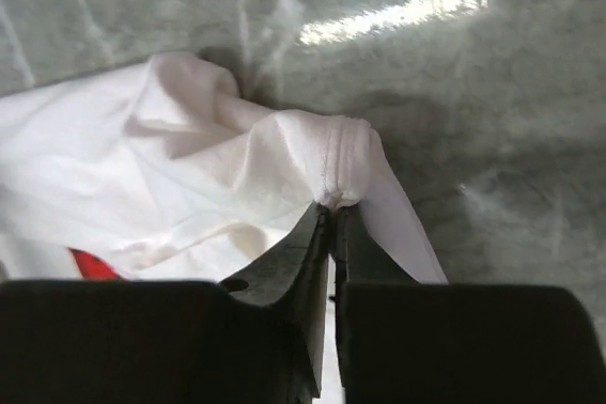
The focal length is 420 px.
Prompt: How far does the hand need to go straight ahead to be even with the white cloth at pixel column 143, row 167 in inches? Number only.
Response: 2.3

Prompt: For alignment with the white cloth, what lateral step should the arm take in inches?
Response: left by 4.3

